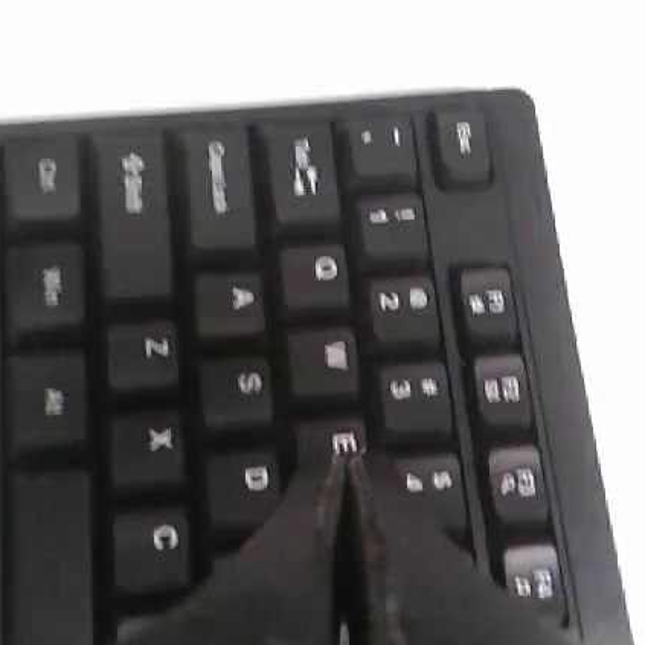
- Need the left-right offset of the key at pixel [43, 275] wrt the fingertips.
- Left: 6.3 centimeters.
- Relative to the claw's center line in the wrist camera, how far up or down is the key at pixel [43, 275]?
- Up: 3.0 centimeters.
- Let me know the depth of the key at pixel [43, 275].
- 16.0 centimeters.
